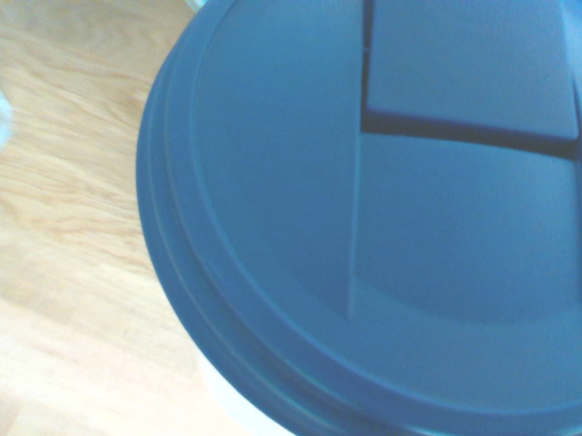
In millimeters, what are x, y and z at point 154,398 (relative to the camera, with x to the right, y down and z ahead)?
(-92, 124, 372)

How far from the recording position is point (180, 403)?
37.2cm

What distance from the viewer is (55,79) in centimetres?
43.8

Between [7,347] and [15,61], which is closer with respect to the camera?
[7,347]

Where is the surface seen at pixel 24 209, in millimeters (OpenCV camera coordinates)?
(-194, -3, 403)

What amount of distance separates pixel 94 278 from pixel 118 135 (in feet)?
0.365

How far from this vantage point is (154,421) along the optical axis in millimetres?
367

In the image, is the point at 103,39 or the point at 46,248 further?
the point at 103,39

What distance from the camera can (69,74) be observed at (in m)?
0.441

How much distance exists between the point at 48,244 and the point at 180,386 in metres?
0.138

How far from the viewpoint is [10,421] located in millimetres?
361

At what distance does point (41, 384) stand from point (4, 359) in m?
0.031

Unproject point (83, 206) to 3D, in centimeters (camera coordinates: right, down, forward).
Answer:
(-15.3, -0.5, 40.6)

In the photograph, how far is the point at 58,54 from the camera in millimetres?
446

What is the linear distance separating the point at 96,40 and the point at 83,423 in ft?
0.963

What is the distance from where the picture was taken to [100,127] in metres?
0.427

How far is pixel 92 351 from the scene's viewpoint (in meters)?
0.378

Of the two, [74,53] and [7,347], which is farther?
[74,53]

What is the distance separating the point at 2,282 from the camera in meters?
0.387

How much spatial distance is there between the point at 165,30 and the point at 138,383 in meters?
0.280

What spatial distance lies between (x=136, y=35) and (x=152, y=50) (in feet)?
0.064
